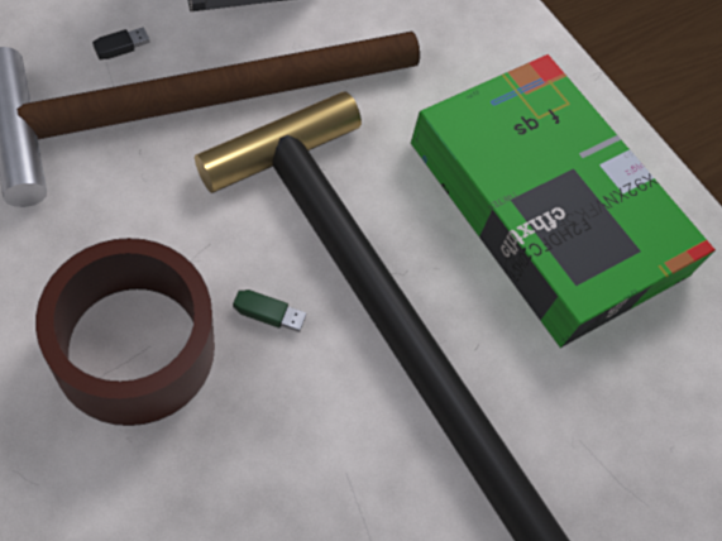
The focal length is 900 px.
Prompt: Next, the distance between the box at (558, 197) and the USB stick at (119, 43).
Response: Straight line: 31.4 cm.

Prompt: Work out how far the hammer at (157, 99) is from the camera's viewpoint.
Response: 58.1 cm, roughly.

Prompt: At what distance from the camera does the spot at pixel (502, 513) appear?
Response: About 49.1 cm.

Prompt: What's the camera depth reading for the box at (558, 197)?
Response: 56.2 cm from the camera.

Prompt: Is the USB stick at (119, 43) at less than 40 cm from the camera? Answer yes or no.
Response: no

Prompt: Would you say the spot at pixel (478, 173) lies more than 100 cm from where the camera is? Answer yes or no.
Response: no

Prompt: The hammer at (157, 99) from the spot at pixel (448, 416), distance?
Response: Roughly 27.5 cm.

